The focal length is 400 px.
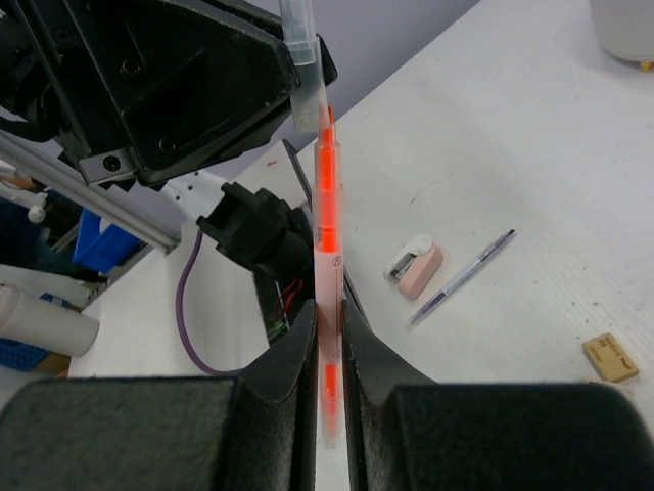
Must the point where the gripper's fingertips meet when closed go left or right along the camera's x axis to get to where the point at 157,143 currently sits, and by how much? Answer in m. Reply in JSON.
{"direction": "left", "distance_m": 0.064}

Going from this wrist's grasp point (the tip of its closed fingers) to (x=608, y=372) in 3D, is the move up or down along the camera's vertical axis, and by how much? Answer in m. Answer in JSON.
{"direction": "down", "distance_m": 0.070}

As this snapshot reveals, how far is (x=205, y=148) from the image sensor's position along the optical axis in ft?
0.450

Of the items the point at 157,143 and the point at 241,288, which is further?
the point at 241,288

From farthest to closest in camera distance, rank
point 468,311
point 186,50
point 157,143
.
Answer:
point 468,311 > point 157,143 > point 186,50

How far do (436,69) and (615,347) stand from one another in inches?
18.10

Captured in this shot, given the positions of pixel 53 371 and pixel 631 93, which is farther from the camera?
pixel 53 371

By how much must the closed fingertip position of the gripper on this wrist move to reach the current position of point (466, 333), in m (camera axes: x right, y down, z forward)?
(0.125, 0.059, 0.227)

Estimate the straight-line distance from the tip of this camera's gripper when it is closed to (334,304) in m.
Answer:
0.013

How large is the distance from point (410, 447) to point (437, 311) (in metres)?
0.389

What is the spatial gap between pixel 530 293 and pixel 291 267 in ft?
0.902

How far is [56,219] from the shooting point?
1.323 meters

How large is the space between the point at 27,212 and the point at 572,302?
5.207ft

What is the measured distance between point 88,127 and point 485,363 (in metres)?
0.336

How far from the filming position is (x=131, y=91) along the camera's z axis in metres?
0.144

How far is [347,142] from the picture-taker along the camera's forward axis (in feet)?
2.077

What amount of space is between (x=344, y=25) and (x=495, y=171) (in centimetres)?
36.7

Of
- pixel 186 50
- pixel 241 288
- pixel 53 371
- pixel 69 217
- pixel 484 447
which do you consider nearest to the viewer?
pixel 484 447

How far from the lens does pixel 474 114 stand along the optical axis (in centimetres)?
50.7

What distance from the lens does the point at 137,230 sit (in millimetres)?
741

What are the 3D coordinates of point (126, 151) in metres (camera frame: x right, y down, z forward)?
(-0.081, -0.039, 0.155)

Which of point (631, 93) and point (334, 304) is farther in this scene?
point (631, 93)

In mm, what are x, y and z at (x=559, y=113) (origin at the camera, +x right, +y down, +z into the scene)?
(245, -151, 434)

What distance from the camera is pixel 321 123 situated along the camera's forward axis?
0.111 m

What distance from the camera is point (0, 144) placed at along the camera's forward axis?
0.567 m

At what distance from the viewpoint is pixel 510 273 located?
379mm

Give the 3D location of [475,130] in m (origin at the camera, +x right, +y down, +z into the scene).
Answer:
(0.173, -0.149, 0.492)
